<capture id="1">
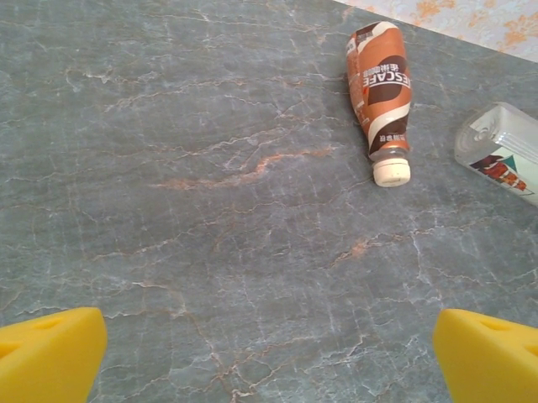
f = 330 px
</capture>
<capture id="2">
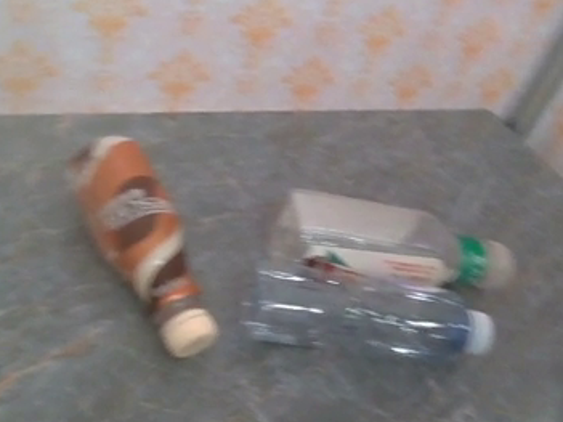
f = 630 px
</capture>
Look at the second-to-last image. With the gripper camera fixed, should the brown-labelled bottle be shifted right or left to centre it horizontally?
left

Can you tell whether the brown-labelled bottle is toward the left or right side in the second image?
left

